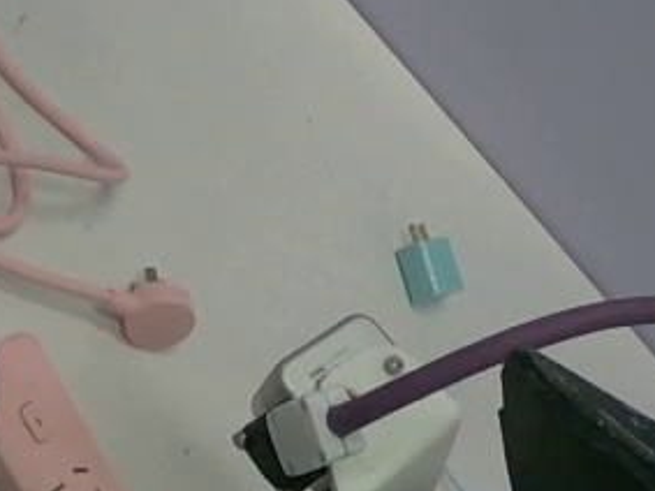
[request] Give me the depth of the spot at pixel column 188, row 128.
[A] 0.34m
[B] 0.21m
[C] 0.13m
[D] 0.55m
[reply] [D]
[request] What depth does the camera see the spot at pixel column 56, row 327 at?
[A] 0.80m
[B] 0.25m
[C] 0.44m
[D] 1.44m
[reply] [C]
[request] Give me the range from the camera to the spot at pixel column 473, row 225.
[A] 0.77m
[B] 0.45m
[reply] [A]
[request] Please compare the spot at pixel column 595, row 70 and the spot at pixel column 96, row 10 and say which is nearer to the camera.
[A] the spot at pixel column 96, row 10
[B] the spot at pixel column 595, row 70
[reply] [A]
[request] i need the depth for the spot at pixel column 396, row 334
[A] 1.40m
[B] 0.64m
[reply] [B]
